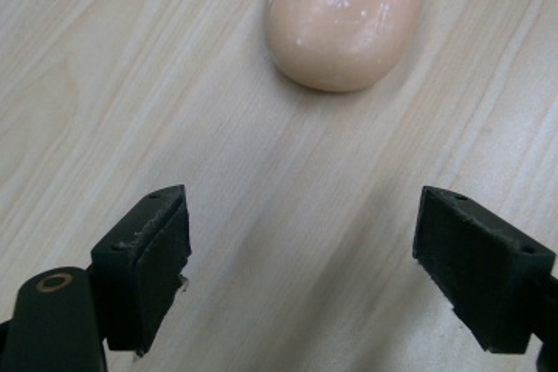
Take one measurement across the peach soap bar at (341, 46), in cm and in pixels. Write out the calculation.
True span ≈ 4.9 cm
Edges: (268, 46), (405, 46)
Span in the image = 405 - 268 = 137 px
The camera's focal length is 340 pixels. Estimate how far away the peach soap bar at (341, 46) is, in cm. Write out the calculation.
Depth = focal length · true span / span in the image = 340 · 4.9 / 137 = 12.2 cm
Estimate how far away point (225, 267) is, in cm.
13.1
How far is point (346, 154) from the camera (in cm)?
13.3
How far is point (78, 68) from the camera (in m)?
0.156
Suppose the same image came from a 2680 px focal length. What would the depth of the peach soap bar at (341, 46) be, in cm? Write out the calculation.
Depth = focal length · true span / span in the image = 2680 · 4.9 / 137 = 95.9 cm
